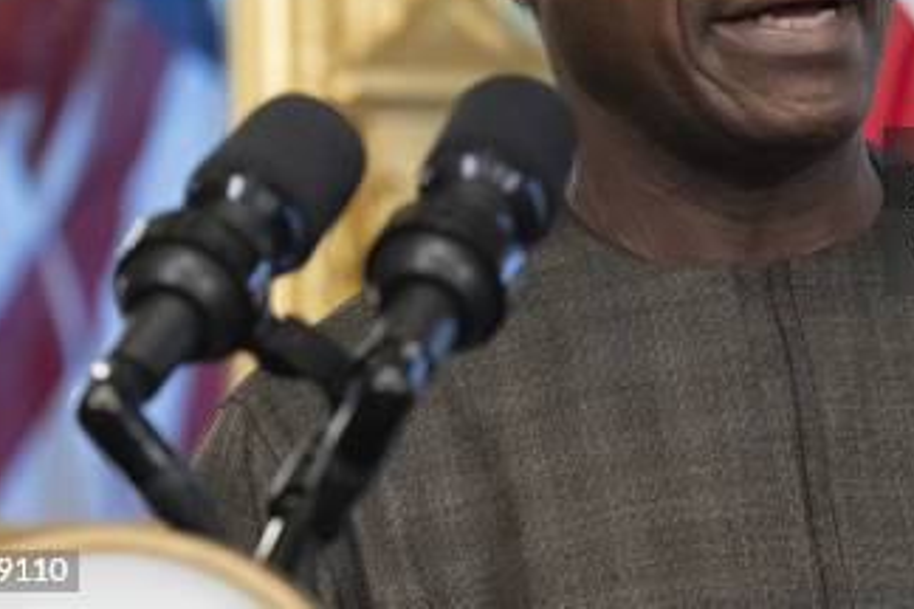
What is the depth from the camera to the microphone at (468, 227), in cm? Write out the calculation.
Opposite edges: (540, 79), (398, 370)
Physical size parallel to the image plane ≈ 11.6 cm
Size in pixels = sqrt((540 - 398)^2 + (370 - 79)^2) = 324 px
Focal length ≈ 8620 px
Distance from the camera = focal length * physical size / size in pixels = 8620 * 11.6 / 324 = 308.6 cm
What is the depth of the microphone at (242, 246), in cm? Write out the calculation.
Opposite edges: (287, 94), (287, 375)
Physical size parallel to the image plane ≈ 10.1 cm
Size in pixels = 375 - 94 = 281 px
Distance from the camera = focal length * physical size / size in pixels = 8620 * 10.1 / 281 = 309.8 cm
